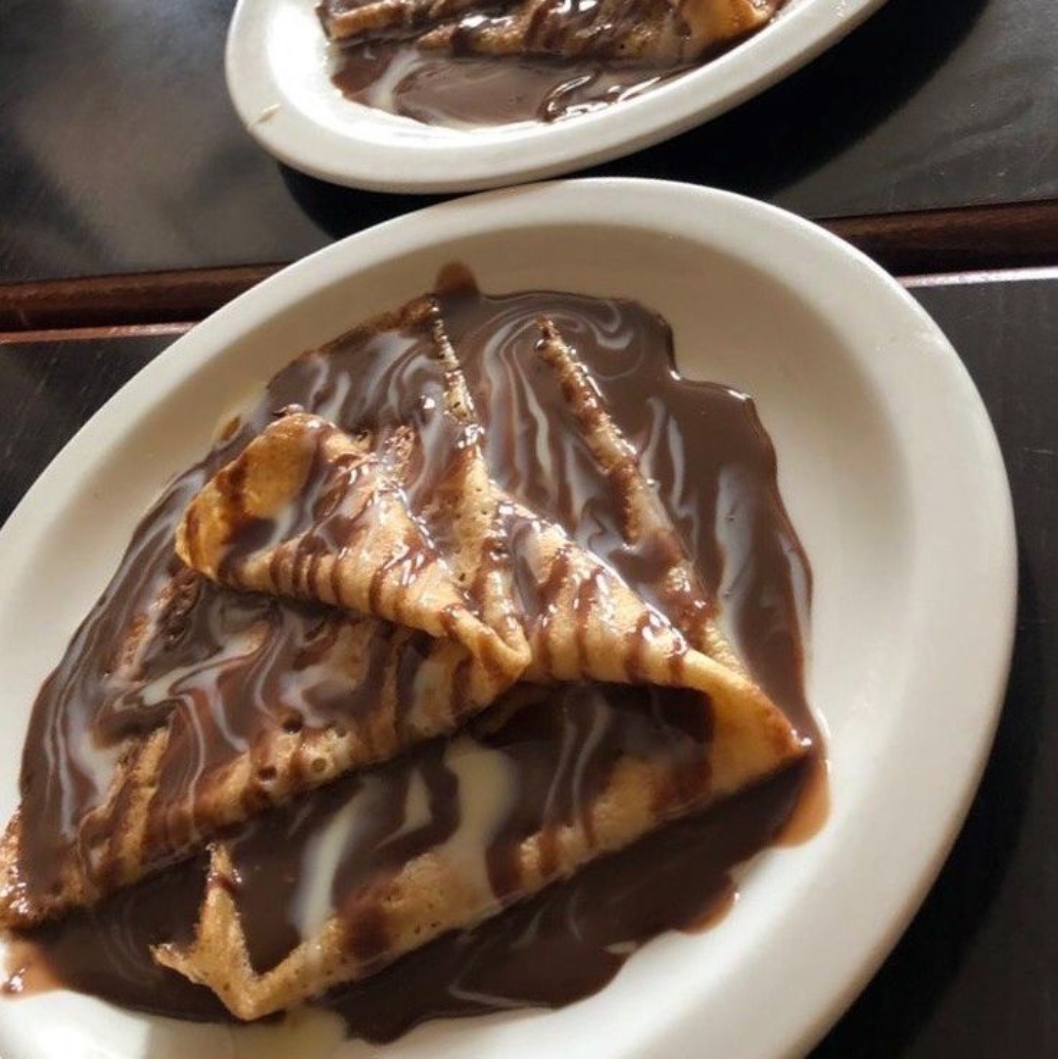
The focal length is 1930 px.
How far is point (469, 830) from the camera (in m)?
0.461
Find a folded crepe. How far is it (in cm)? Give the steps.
Location: (507, 774)
Opposite edges: (231, 1005), (697, 613)
Size in the image = sqrt((697 - 231)^2 + (1005 - 613)^2) = 609 px
Real size ≈ 14.5 cm
Depth = focal length * real size / size in the image = 1930 * 14.5 / 609 = 46.0 cm
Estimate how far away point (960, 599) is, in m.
0.440
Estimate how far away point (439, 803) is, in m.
0.468
